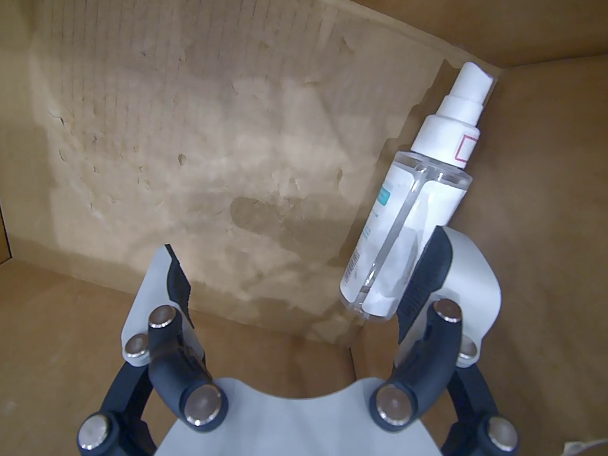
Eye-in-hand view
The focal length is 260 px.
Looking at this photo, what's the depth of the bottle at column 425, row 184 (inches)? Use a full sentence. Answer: In camera coordinates, the bottle at column 425, row 184 has a depth of 4.8 inches.
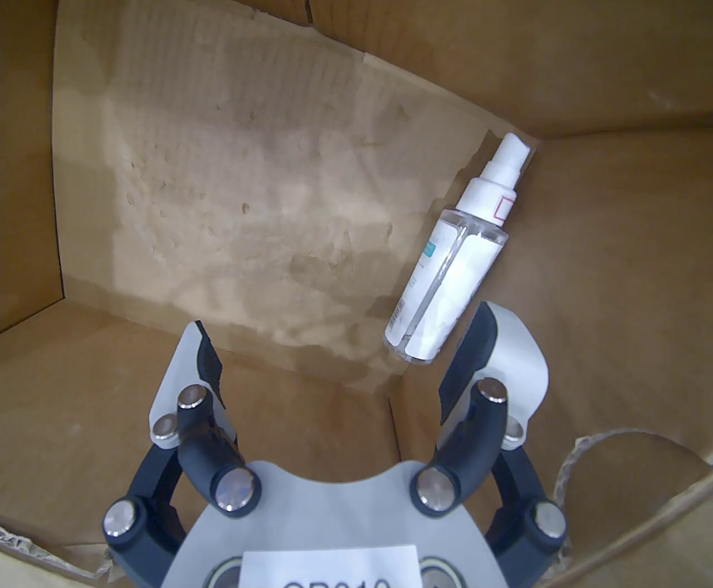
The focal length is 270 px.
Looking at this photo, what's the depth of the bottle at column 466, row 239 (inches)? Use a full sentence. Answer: In camera coordinates, the bottle at column 466, row 239 has a depth of 5.7 inches.
